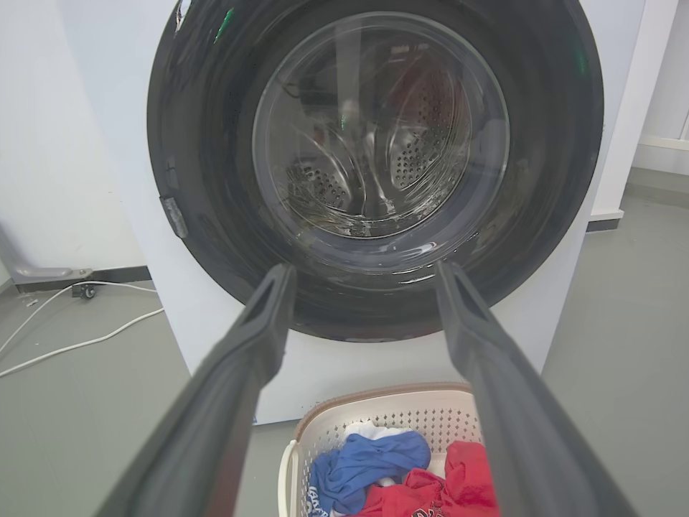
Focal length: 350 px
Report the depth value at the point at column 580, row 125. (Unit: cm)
36.0 cm
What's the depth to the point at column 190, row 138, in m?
0.367 m
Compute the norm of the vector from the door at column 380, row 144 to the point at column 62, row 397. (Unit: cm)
84.5 cm
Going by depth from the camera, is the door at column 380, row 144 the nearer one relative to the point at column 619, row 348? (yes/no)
yes
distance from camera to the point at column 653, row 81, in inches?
37.5 in
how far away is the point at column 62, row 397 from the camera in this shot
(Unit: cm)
78.8 cm
